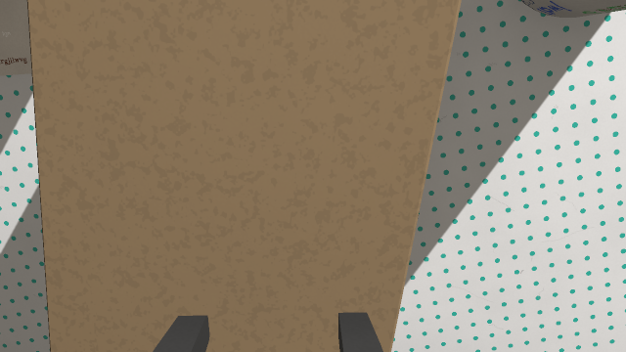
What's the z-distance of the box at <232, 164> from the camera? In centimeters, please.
11.6 cm
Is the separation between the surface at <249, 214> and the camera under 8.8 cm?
nope
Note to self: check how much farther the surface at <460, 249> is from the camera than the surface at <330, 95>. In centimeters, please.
10.7 cm
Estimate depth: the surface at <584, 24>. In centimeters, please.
18.5 cm
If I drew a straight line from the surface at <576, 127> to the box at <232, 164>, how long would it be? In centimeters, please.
16.6 cm
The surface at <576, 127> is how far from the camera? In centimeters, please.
19.7 cm
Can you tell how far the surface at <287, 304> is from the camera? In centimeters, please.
12.7 cm
